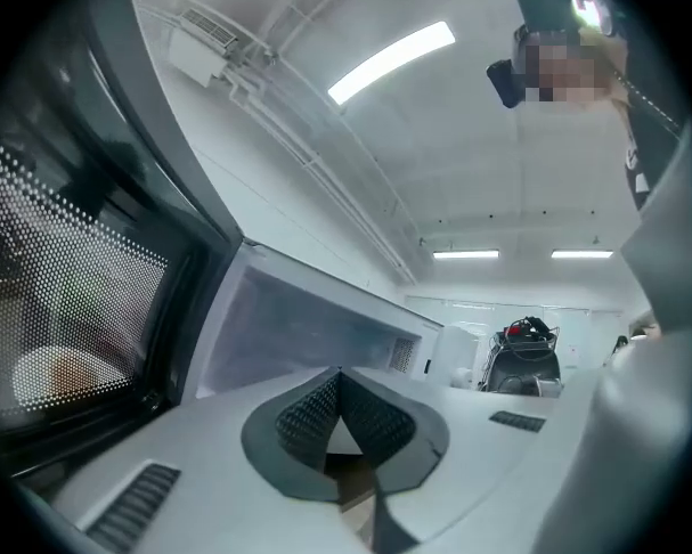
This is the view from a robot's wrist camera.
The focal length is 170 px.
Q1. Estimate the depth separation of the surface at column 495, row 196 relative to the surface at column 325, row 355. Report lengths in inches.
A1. Depth difference is 70.6 inches.

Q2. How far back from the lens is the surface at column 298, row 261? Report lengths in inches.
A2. Looks like 8.2 inches.

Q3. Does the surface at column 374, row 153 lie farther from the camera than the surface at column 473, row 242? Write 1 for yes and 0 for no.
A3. 0

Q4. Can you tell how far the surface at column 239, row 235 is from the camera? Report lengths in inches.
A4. 6.5 inches or so.

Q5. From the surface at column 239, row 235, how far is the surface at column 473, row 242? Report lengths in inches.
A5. About 171.3 inches apart.

